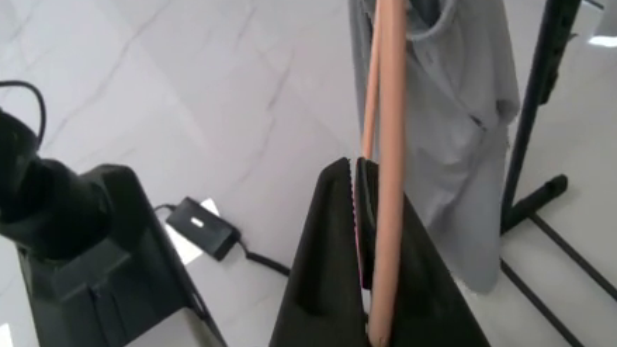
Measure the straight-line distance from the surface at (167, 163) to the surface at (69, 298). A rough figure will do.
1.0 m.
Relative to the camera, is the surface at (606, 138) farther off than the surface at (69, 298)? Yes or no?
Yes.
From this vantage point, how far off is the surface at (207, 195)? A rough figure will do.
1.3 m.
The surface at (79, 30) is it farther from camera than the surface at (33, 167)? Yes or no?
Yes.
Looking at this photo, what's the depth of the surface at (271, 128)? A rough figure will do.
1.4 m.
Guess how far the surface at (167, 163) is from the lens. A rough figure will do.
1.4 m.
